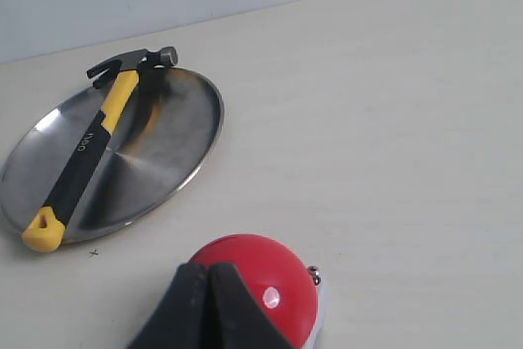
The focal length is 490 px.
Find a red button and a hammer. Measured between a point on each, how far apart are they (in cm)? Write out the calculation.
Red button: pixel (271, 286), depth ≈ 29.6 cm
Hammer: pixel (92, 143), depth ≈ 47.0 cm
Difference in the image plane ≈ 17.5 cm
Depth difference = 47.0 - 29.6 = 17.4 cm
Total distance = √(difference in the image plane² + depth difference²) = √(17.5² + 17.4²) = 24.7 cm
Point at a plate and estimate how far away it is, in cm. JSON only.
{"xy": [156, 143], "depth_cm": 50.8}
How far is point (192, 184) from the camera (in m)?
0.447
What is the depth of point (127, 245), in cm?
42.2
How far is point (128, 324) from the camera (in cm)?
36.7
